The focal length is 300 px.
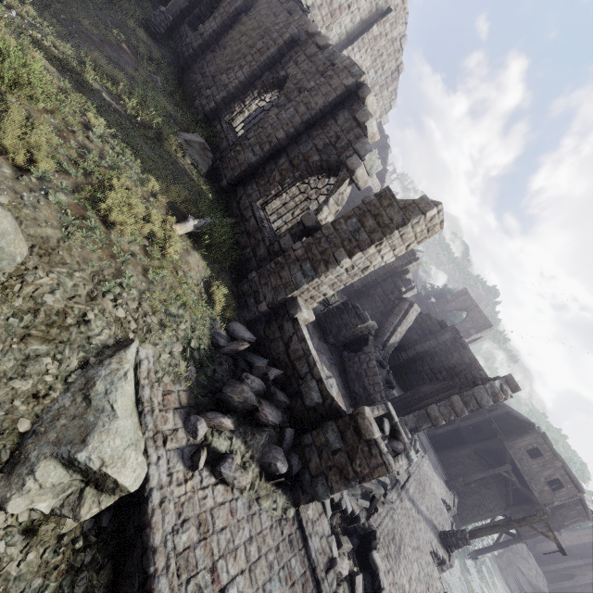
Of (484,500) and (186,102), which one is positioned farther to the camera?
(484,500)

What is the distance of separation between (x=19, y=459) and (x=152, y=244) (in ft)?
14.0

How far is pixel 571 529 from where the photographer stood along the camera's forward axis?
57844mm

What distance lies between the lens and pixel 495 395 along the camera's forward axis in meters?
11.6

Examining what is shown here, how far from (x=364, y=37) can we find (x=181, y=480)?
22.6m

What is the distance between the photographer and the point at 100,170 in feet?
19.0

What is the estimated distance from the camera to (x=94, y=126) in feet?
20.6

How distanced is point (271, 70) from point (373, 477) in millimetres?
14512

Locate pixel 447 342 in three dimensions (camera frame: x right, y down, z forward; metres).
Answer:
(11.89, 3.60, 23.27)

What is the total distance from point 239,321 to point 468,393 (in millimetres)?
9529

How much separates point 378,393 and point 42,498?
10.4m

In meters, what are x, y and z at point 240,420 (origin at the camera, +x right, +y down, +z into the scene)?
(-1.16, 2.56, 6.12)

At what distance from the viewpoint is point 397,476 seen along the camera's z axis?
13773 millimetres

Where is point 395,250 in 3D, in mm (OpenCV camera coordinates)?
(2683, -1247, 8062)

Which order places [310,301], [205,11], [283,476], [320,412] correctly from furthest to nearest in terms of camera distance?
[205,11], [310,301], [320,412], [283,476]

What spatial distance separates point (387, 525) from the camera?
10.1 meters

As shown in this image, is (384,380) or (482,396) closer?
(482,396)

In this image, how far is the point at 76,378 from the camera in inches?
160

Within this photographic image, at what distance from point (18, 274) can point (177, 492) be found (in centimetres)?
380

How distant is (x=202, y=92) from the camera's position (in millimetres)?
14273

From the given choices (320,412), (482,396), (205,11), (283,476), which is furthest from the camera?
(205,11)

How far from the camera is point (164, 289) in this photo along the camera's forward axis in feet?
20.4

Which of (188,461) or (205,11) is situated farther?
(205,11)
